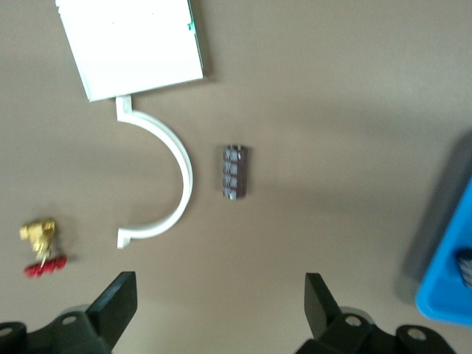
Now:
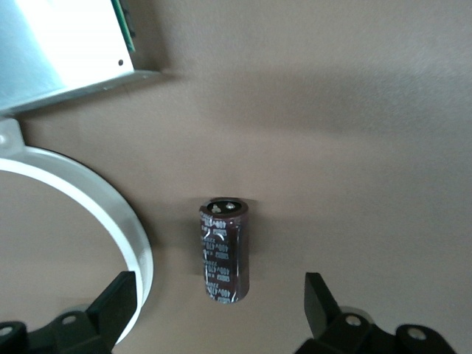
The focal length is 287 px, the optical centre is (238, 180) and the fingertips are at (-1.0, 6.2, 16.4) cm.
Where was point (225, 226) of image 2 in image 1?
[236, 156]
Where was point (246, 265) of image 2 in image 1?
[245, 181]
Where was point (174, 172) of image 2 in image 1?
[209, 128]
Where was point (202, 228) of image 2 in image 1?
[224, 157]
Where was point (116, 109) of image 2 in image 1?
[182, 94]
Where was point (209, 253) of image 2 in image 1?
[227, 170]
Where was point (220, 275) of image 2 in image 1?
[232, 184]
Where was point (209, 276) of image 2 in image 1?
[226, 184]
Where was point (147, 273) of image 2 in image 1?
[190, 185]
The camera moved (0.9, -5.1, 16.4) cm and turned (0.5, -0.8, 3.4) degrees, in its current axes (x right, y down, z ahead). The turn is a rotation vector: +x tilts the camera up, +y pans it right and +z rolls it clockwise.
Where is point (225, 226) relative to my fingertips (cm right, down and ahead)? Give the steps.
In image 1: (236, 156)
Lens distortion: small
With the camera's turn undone = (236, 156) rotated by (-0.5, 0.8, -3.4) degrees = (239, 159)
Disparity in y = 159 - 226 = -67 px
Pixels from centre = 159 - 180 = -21 px
Depth = (focal length · move down - pixels from centre · move ahead) / disparity = (287 · (-5.1) - (-21) · 16.4) / (-67) = (-1463.7 - (-344.4)) / (-67) = -1119.3 / (-67) = 16.7 cm
Right of the camera = (x - centre x) · depth / focal length = (225 - 238) · 16.7 / 287 = -0.8 cm
Down from the camera = (y - centre y) · depth / focal length = (226 - 180) · 16.7 / 287 = 2.7 cm
Offset = (right, down, depth) - fingertips = (-0.8, 2.7, 16.7) - (-1.0, 6.2, 16.4) = (0.2, -3.5, 0.3) cm
Would closing now pinch that exact spot? no
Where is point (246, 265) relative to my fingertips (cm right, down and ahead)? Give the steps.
In image 1: (245, 181)
Lens distortion: small
With the camera's turn undone = (245, 181) rotated by (-0.5, 0.8, -3.4) degrees = (249, 183)
Disparity in y = 183 - 265 = -82 px
Pixels from centre = 183 - 180 = 3 px
Depth = (focal length · move down - pixels from centre · move ahead) / disparity = (287 · (-5.1) - 3 · 16.4) / (-82) = (-1463.7 - 49.2) / (-82) = -1512.9 / (-82) = 18.5 cm
Right of the camera = (x - centre x) · depth / focal length = (246 - 238) · 18.5 / 287 = 0.5 cm
Down from the camera = (y - centre y) · depth / focal length = (265 - 180) · 18.5 / 287 = 5.5 cm
Offset = (right, down, depth) - fingertips = (0.5, 5.5, 18.5) - (-1.0, 6.2, 16.4) = (1.5, -0.7, 2.1) cm
Would closing now pinch that exact spot? no
